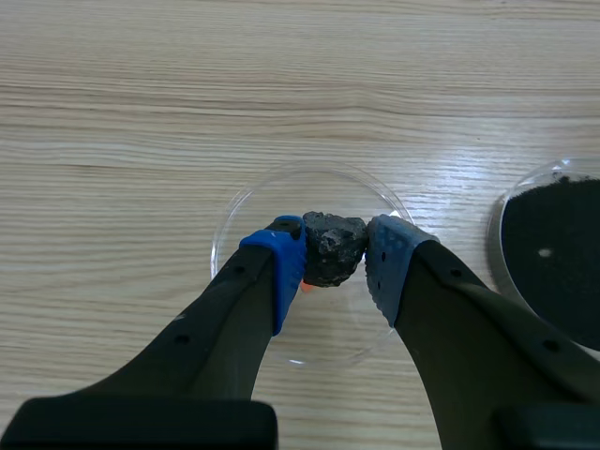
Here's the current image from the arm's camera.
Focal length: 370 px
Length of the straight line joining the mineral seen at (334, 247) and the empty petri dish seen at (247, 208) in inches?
2.3 inches
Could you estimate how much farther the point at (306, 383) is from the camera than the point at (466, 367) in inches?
2.6 inches
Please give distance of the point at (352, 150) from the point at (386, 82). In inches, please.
1.9 inches
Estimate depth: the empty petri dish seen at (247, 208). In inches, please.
7.2 inches
